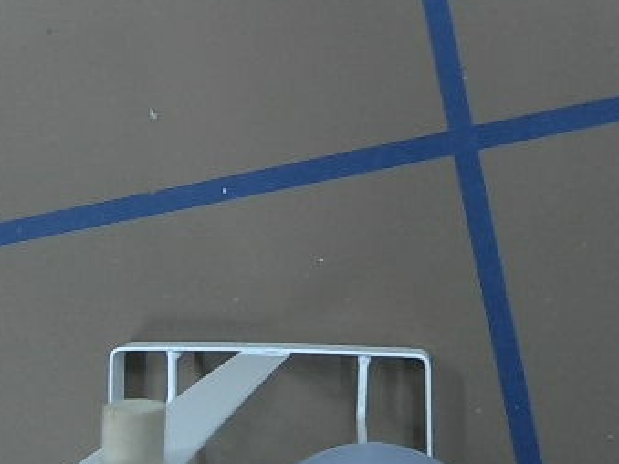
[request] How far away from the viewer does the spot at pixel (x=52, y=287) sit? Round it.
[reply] 37 centimetres
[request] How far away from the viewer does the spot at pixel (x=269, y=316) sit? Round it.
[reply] 36 centimetres
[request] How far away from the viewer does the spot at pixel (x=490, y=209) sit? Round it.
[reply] 34 centimetres
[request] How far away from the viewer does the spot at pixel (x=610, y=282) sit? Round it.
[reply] 33 centimetres
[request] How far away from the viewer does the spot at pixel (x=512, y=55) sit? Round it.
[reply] 34 centimetres
